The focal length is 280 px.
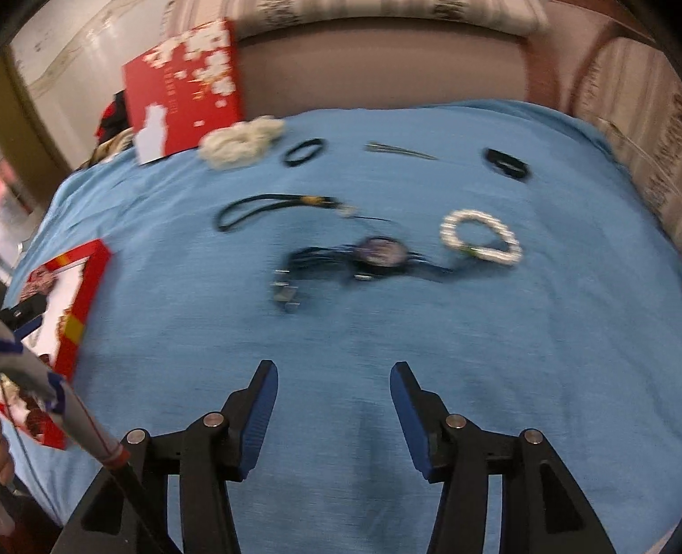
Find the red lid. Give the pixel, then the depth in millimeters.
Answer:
[182, 91], 332 millimeters

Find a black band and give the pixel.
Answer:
(505, 163)

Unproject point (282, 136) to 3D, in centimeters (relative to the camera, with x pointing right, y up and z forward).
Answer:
(-8.4, 21.0, 36.2)

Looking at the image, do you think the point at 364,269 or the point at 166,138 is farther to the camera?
the point at 166,138

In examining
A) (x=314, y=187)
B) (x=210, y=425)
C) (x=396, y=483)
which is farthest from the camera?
(x=314, y=187)

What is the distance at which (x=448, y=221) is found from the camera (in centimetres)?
22.7

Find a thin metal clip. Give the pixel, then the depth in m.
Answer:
(401, 151), 0.299 m

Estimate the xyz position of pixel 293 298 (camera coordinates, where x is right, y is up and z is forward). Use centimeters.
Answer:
(-3.5, -1.6, 20.2)

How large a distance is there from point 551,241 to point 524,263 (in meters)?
0.048

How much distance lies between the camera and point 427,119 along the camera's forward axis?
1.190 feet

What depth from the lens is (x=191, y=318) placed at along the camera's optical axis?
20.1 centimetres

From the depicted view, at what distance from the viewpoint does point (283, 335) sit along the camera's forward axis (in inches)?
7.32

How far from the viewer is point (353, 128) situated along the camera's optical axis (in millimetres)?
352

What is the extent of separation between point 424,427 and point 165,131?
55.7 cm

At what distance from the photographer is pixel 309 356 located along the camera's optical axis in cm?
17.5

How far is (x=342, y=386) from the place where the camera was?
161 mm

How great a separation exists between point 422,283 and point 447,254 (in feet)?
0.118

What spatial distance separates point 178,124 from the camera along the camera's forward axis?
14.53 inches

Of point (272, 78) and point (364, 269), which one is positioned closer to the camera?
point (364, 269)

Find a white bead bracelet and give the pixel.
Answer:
(481, 236)

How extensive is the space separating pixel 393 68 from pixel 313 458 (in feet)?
1.797

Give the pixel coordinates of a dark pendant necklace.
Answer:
[378, 256]

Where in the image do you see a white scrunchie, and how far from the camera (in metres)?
(240, 140), 0.326 metres
